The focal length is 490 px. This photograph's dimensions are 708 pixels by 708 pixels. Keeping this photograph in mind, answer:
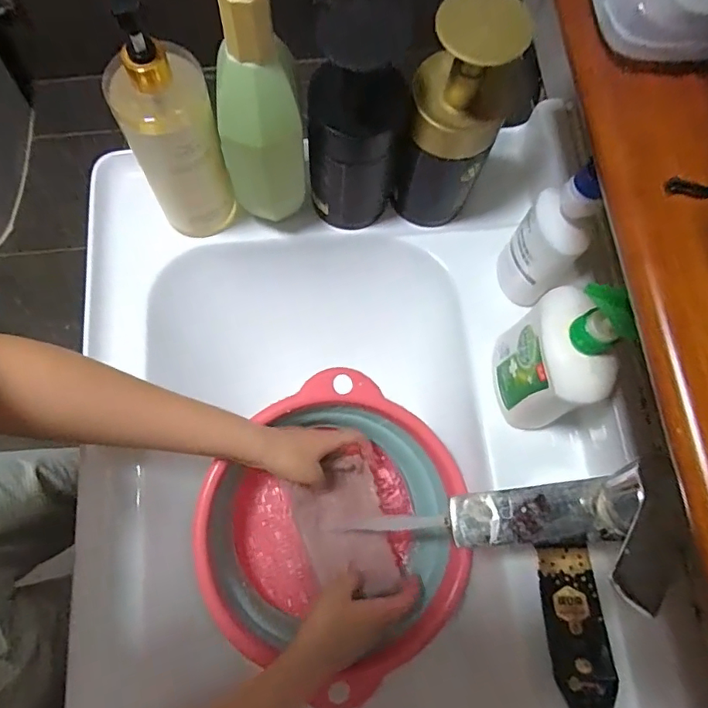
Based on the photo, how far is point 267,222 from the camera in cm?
53.3

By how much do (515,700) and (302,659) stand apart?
0.209 m

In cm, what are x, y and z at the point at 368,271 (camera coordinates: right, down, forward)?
(1.6, -9.4, 56.9)

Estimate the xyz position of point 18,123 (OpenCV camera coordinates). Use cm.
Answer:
(-94.4, -64.7, 135.5)

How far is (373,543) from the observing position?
517mm

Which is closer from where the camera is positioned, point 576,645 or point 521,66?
point 576,645

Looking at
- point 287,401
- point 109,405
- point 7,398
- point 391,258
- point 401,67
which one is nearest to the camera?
point 7,398

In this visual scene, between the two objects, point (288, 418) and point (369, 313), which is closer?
point (288, 418)

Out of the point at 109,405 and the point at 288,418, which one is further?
the point at 288,418

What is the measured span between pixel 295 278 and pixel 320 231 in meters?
0.062

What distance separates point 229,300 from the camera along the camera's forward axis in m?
0.563

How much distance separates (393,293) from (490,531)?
0.308 metres

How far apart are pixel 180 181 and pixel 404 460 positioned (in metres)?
0.364

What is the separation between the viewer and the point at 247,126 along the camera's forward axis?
398 mm

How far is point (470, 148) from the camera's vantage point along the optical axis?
438mm

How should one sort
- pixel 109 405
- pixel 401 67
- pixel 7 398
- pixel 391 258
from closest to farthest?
pixel 7 398
pixel 109 405
pixel 401 67
pixel 391 258

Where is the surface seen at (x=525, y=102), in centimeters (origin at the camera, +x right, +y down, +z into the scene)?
(19.5, -28.8, 59.5)

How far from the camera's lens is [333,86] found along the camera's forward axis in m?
0.406

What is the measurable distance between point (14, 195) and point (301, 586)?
1475 mm

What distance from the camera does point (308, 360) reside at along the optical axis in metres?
0.618

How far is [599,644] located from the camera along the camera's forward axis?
0.419 metres

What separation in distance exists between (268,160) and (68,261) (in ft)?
4.401

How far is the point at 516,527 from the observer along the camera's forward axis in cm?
35.5
